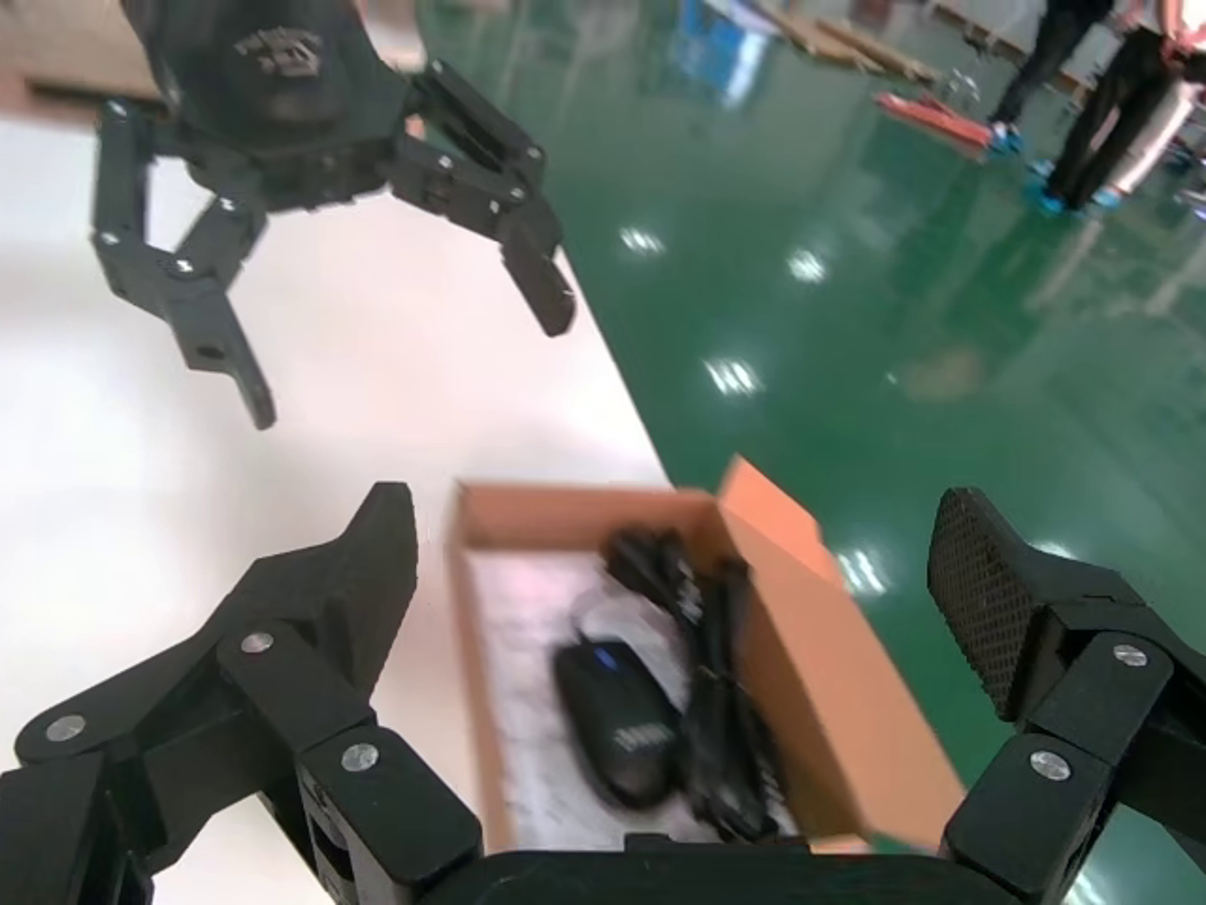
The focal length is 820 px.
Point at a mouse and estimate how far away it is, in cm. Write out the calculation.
Position in the image: (617, 717)
Edges: (597, 639), (651, 806)
Size in pixels = sqrt((651 - 597)^2 + (806 - 639)^2) = 176 px
True size ≈ 9.7 cm
Depth = focal length * true size / size in pixels = 820 * 9.7 / 176 = 45.2 cm
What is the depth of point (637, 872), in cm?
6.7
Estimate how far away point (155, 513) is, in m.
0.48
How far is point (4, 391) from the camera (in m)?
0.51
